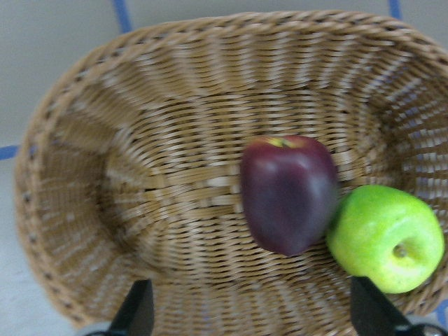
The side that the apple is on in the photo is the right.
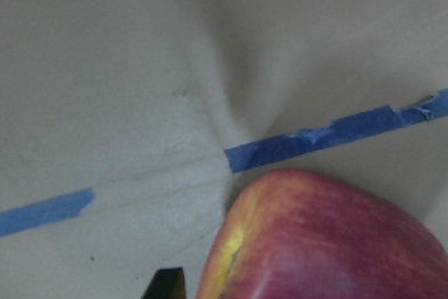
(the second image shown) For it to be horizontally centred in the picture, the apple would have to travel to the left.
